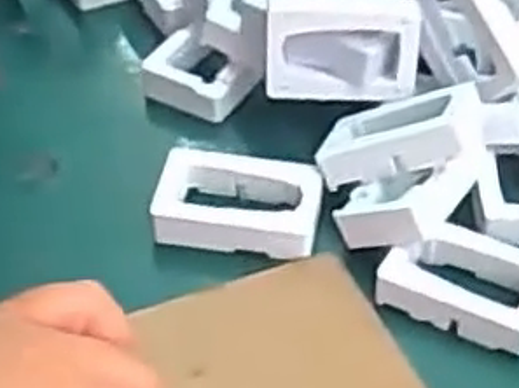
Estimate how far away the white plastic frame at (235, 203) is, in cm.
42.3
